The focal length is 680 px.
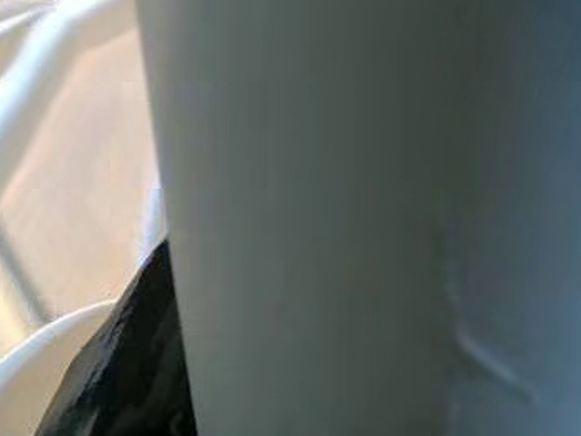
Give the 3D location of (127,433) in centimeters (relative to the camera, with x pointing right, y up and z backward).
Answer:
(-1.4, -1.8, -6.1)

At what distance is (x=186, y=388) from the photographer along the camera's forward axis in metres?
0.064

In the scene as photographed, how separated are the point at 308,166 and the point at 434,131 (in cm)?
1.0

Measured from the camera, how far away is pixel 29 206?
0.237m

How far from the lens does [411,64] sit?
0.150ft

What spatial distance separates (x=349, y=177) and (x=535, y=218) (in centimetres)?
1.4

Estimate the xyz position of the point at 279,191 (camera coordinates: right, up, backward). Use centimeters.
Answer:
(-0.1, 0.2, -5.5)

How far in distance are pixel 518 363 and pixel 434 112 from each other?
0.073ft

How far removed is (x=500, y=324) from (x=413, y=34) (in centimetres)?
2.4

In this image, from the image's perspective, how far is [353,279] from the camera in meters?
0.054

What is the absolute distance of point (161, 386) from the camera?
0.208 ft

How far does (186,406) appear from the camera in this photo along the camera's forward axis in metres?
0.063

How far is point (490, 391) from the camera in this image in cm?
5.6

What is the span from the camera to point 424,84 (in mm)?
46

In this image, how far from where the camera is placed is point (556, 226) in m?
0.050

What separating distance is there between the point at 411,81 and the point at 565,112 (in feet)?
0.036

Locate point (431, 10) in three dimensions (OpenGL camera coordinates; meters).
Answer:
(0.010, 0.014, -0.044)

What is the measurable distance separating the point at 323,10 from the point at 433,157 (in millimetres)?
13
